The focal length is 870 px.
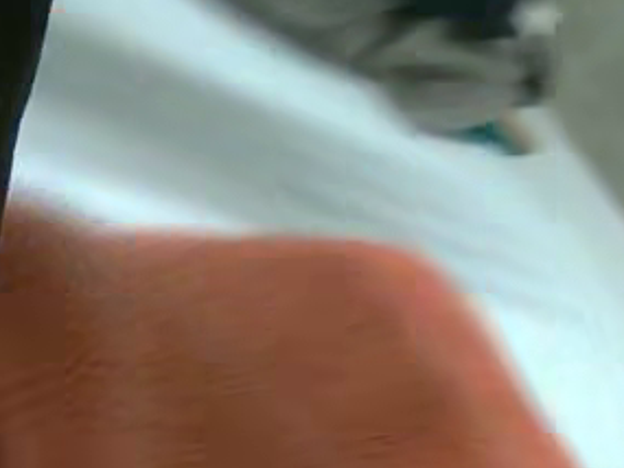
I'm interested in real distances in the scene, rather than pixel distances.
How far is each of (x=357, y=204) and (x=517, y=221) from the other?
0.16 m

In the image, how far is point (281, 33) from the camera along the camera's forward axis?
0.49 m

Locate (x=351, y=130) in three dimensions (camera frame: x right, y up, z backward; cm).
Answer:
(2.2, 5.6, -46.6)

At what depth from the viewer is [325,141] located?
43.5 cm

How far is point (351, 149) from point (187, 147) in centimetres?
11.6

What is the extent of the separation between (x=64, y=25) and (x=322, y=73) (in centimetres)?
16.9

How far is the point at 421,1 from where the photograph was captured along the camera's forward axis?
0.48m

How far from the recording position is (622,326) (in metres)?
0.51

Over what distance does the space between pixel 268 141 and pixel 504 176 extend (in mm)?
235

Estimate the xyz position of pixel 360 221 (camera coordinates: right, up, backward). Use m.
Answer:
(0.022, 0.005, -0.392)

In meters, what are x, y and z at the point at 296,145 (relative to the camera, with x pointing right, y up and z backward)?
(-0.006, 0.042, -0.412)

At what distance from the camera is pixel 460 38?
51.5 cm

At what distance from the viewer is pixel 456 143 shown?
1.845 feet

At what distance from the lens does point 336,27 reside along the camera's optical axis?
19.11 inches

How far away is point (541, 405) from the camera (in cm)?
36.5

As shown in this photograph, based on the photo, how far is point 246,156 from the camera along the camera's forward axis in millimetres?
375
